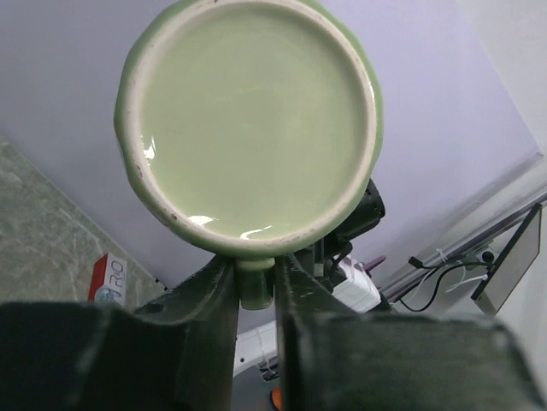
- I'd like the distance from the camera to the spot at (497,21). Round it.
- 27 in.
- Range to the spot at (426,254)? Round it.
- 31 in.
- Depth of the spot at (143,118) from the viewer? Round it.
- 4 in.
- How far into the scene is the spot at (422,53), counting from the camera? Round it.
- 27 in.
- What is the depth value of the spot at (22,175)? Round it.
- 27 in.
- What's the camera's distance to the spot at (455,165)? Round it.
- 30 in.
- I'd like the distance from the camera to the spot at (458,27). Round it.
- 26 in.
